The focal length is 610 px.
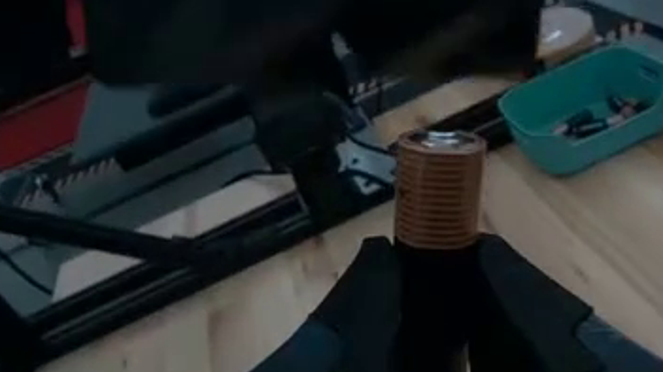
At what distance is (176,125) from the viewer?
91.2cm

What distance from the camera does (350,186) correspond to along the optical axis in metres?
0.665

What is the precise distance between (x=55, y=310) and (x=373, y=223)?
0.366m

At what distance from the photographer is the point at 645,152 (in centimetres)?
57.3

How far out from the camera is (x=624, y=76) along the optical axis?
0.626m

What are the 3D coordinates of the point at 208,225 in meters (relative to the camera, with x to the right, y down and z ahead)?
(-0.147, 0.047, 0.750)

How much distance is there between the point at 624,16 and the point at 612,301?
7.826 ft

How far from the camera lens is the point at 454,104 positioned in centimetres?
76.8

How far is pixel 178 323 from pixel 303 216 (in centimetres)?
16.8

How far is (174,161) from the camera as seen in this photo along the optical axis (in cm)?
94.5

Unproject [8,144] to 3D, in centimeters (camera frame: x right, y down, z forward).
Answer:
(-129.9, -17.0, 251.6)

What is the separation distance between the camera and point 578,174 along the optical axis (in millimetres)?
582

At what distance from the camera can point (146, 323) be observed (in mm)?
654

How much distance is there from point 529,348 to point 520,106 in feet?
1.992

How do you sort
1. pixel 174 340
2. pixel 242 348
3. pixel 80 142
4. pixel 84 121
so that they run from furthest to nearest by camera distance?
pixel 84 121 > pixel 80 142 > pixel 174 340 > pixel 242 348

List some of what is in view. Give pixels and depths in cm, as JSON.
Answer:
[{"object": "upright battery", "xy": [439, 197], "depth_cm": 9.1}]

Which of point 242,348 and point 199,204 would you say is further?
point 199,204

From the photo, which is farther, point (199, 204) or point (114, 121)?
point (114, 121)
